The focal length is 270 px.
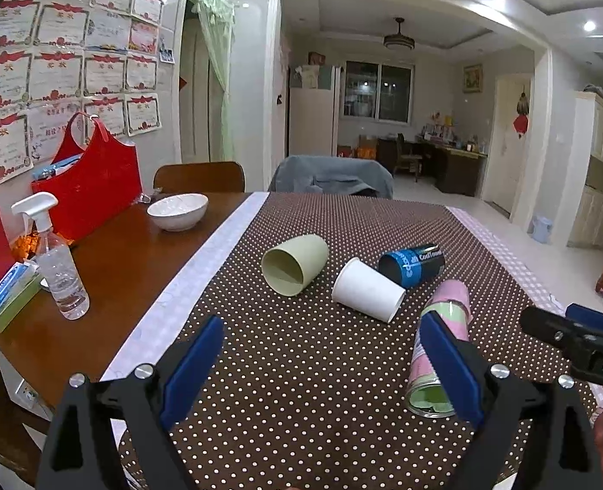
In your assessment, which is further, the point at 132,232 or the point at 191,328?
the point at 132,232

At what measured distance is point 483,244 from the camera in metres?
0.571

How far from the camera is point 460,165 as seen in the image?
131.54 inches

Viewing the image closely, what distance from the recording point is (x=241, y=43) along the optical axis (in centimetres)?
188.7

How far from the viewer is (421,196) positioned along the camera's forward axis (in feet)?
10.794

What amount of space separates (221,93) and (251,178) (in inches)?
34.73

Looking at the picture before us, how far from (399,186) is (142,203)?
3589mm

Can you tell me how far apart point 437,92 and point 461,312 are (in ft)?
17.840

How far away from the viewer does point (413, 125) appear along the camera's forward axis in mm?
4497

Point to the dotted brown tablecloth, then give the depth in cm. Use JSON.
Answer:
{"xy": [318, 365], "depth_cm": 28.9}

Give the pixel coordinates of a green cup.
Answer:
[294, 263]

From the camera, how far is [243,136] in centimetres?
228.7

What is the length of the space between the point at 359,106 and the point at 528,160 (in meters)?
3.260

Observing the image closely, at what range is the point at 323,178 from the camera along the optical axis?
1073 mm

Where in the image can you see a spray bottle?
(59, 270)

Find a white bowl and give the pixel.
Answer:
(178, 211)

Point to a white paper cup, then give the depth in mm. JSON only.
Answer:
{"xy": [368, 290], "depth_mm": 341}

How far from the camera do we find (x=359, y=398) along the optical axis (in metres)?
0.245

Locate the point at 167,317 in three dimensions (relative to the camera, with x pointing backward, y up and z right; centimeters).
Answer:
(-34.8, -10.7, -19.9)

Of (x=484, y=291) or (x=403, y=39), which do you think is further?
(x=403, y=39)

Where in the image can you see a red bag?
(93, 188)

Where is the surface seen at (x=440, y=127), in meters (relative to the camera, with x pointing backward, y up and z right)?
(-4.296, 2.310, 2.676)

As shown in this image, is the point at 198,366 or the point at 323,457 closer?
the point at 198,366
